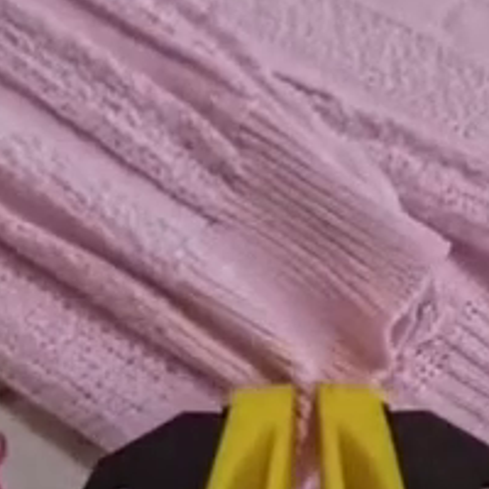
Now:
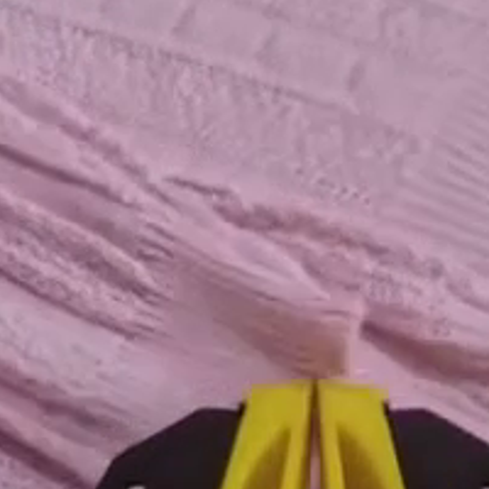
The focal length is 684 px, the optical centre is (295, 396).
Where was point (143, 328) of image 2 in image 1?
[226, 215]
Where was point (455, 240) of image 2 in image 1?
out of view
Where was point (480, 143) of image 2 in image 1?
out of view
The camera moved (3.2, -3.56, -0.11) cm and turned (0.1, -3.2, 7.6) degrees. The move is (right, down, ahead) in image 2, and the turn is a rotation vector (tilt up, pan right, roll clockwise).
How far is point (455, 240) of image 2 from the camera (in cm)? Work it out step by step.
In image 1: out of view, so can't triangulate
Depth by eye ≈ 22.3 cm
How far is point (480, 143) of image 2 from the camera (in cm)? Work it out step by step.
In image 1: out of view, so can't triangulate
Depth by eye ≈ 23.1 cm
